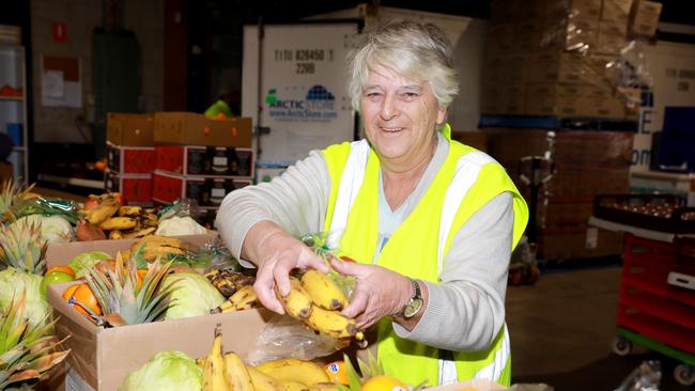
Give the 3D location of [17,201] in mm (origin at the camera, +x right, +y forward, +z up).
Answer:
(-1321, 2568, -24)

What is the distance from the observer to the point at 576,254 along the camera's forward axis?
23.3 feet

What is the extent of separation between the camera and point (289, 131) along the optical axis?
22.0 feet

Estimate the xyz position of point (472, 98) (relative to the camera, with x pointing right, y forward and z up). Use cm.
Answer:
(149, 767, 116)

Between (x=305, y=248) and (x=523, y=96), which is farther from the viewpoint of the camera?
(x=523, y=96)

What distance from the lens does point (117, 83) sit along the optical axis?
9.05m

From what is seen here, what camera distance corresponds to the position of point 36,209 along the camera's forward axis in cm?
243

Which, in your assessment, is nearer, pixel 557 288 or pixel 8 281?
pixel 8 281

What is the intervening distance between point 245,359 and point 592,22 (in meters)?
6.22

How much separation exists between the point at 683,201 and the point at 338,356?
483 centimetres

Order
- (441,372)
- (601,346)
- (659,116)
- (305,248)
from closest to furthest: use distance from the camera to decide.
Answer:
(305,248)
(441,372)
(601,346)
(659,116)

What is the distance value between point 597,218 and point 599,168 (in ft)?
8.95

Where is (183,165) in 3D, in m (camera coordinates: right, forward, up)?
(-1.41, 5.51, 0.26)

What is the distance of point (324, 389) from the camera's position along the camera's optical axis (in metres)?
1.16

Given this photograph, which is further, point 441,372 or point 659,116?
point 659,116

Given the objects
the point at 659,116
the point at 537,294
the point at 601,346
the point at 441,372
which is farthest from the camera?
the point at 659,116

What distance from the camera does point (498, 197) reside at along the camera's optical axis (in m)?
1.49

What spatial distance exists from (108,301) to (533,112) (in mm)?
6083

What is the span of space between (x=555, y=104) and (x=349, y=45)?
2.22 m

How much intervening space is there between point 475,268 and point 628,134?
655 centimetres

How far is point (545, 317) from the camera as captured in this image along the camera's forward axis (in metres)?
5.41

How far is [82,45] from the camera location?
29.6 feet

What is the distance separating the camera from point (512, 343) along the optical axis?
474 cm
